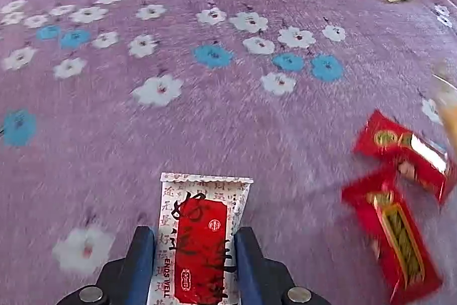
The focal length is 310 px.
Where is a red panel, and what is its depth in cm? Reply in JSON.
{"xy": [205, 206], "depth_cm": 12.5}
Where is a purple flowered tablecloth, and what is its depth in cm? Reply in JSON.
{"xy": [147, 34], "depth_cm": 19.8}
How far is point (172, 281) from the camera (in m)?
0.114
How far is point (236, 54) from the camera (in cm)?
18.8
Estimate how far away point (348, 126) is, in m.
0.159
